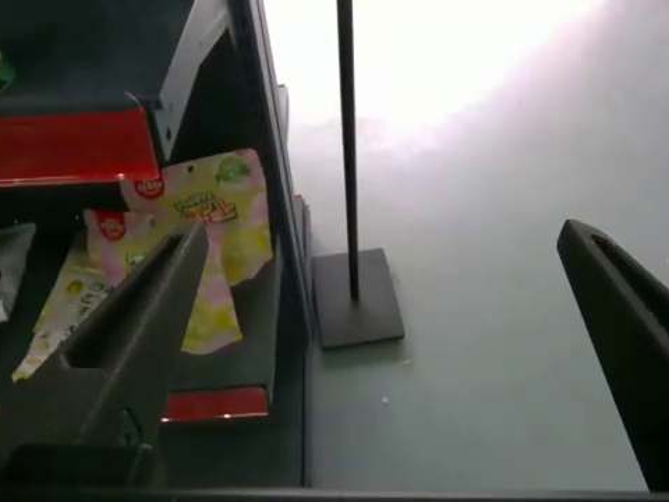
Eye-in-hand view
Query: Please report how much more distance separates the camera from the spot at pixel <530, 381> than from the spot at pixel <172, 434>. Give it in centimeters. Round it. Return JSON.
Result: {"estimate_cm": 18}
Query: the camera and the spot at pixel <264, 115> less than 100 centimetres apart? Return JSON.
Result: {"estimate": true}
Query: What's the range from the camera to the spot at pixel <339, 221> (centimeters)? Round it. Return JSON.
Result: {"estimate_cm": 143}
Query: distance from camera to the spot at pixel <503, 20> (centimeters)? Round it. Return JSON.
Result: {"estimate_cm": 213}
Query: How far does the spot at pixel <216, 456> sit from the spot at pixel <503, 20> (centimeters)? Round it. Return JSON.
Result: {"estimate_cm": 219}
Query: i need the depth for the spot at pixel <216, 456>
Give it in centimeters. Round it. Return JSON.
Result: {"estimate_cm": 92}
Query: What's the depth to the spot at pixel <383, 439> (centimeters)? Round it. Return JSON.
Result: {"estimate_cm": 106}
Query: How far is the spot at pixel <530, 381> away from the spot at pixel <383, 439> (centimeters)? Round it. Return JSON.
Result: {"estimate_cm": 40}
